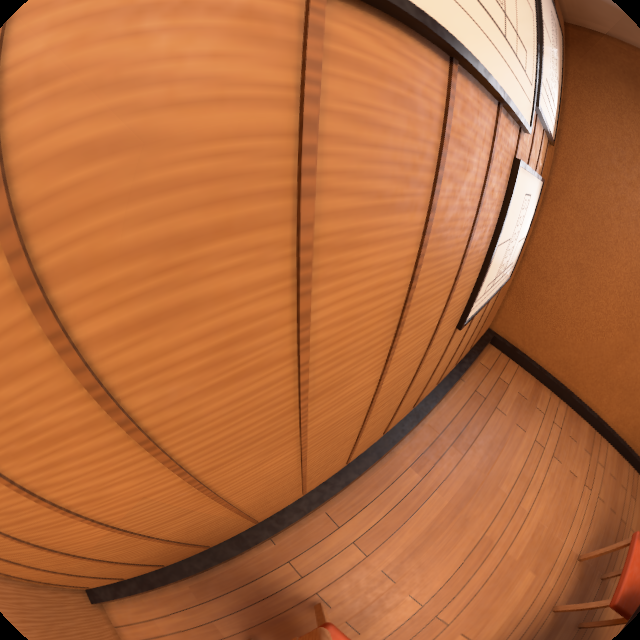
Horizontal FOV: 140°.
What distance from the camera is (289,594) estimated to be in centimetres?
72.7

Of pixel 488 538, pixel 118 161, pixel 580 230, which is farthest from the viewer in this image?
pixel 580 230

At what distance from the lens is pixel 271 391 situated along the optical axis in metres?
0.40

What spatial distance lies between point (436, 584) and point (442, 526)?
0.35 metres

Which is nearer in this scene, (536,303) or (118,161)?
(118,161)

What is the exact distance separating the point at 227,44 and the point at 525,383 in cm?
258.2

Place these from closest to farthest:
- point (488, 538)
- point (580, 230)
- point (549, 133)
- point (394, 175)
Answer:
point (394, 175)
point (549, 133)
point (488, 538)
point (580, 230)

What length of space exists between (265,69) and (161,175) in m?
0.12

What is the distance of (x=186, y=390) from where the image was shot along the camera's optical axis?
11.25 inches

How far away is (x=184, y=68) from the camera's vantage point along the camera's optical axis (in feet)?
0.35

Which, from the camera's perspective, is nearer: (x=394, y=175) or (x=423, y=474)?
(x=394, y=175)

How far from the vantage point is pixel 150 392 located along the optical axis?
0.821 ft

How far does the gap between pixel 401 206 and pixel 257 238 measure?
23.2cm

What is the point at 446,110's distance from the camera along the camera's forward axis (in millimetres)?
283

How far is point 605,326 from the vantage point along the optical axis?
45.19 inches

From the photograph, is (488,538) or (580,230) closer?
(488,538)

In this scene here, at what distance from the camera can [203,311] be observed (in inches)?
9.74

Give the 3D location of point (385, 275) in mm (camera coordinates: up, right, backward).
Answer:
(75, 111, -427)

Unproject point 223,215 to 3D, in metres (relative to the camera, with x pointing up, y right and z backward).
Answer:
(0.092, -0.085, -0.207)

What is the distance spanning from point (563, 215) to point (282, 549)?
2750mm

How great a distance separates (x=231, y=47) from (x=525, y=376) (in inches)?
103.87

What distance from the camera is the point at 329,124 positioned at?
211mm

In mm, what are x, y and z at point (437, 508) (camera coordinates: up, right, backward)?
(-1038, 647, -1073)
